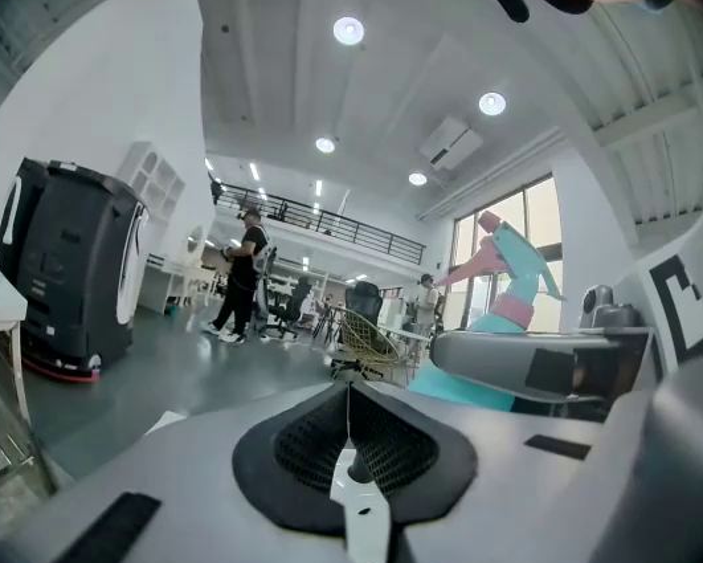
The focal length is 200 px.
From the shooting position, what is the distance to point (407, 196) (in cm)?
648.2

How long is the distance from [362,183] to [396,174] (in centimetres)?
115.4

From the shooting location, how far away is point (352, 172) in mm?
5990

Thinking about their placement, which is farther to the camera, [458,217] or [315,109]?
[458,217]

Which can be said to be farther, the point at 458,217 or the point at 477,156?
the point at 458,217

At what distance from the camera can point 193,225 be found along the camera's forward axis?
301.1 cm

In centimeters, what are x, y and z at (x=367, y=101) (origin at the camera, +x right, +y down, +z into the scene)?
(41.9, -446.8, 396.2)

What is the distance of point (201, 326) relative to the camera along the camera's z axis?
2309 mm

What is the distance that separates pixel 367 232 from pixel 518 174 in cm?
450.1

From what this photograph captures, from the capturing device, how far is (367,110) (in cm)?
421.4

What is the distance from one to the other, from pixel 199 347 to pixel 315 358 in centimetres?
142.0

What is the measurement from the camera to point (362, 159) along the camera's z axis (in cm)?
571.0

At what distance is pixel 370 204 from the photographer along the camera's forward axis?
21.024 feet

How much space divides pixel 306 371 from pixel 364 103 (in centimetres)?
585.9

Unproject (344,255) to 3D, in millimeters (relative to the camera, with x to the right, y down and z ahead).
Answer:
(-200, -809, 6031)

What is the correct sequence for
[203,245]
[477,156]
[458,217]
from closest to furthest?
1. [203,245]
2. [477,156]
3. [458,217]

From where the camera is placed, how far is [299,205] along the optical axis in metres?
6.12

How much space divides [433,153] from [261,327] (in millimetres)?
5705

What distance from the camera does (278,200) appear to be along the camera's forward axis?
608.7cm

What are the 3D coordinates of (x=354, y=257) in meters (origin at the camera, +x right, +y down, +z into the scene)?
(0.082, -0.733, 6.076)

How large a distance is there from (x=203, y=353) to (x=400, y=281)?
601.6 cm

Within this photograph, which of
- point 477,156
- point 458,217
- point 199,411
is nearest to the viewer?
point 199,411

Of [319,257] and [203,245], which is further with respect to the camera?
[319,257]
